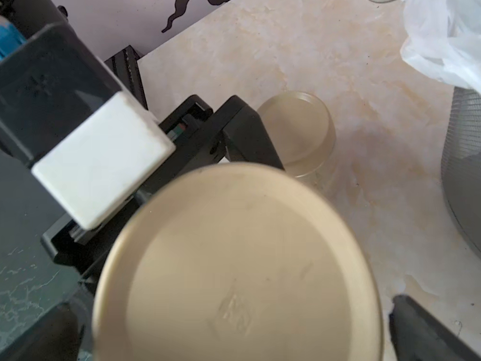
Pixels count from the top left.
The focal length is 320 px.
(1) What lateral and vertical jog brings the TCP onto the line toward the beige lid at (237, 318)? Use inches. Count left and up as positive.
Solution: 0.0, 0.2
